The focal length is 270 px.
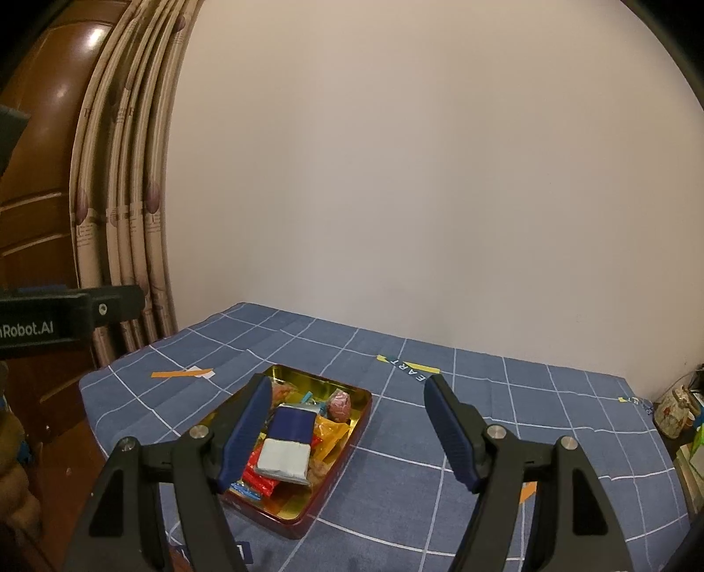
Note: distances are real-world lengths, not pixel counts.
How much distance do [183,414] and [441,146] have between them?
714 mm

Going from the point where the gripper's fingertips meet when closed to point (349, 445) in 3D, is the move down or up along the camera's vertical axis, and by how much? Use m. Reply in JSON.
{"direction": "down", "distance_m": 0.131}

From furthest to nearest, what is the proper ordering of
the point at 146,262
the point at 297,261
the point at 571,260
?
the point at 146,262
the point at 297,261
the point at 571,260

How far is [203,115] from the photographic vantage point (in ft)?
2.312

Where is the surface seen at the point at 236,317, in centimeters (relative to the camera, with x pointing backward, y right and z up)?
(-72.4, -31.4, -3.6)

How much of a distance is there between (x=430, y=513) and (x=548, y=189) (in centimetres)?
62.6

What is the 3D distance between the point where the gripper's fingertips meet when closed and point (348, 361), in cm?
42.8

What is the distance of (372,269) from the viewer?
64.5 centimetres

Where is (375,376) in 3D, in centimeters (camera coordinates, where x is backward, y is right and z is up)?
(-50.3, 5.3, -13.9)

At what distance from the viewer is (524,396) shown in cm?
42.7

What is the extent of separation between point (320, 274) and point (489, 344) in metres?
0.463

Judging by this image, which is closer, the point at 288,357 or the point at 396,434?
the point at 396,434

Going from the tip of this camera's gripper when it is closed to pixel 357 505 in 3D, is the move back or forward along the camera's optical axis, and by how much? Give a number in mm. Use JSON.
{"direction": "forward", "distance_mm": 116}

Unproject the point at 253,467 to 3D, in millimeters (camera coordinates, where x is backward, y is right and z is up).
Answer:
(-245, -104, -179)

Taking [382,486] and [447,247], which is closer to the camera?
[382,486]

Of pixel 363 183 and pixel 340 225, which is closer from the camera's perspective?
pixel 363 183

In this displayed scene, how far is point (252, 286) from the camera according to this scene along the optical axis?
80.7 cm

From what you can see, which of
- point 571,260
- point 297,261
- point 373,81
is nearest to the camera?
point 571,260

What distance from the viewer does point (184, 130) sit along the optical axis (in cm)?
75.8

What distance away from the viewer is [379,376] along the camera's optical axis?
1.652 ft

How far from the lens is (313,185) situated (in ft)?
2.088

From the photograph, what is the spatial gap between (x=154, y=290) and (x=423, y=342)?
107.8 centimetres

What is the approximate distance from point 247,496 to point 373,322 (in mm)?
514

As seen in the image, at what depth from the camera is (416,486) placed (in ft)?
0.881

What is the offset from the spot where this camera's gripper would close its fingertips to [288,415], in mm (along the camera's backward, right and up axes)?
(-189, -76, -104)

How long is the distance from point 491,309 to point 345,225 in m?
0.398

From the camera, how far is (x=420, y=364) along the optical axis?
548mm
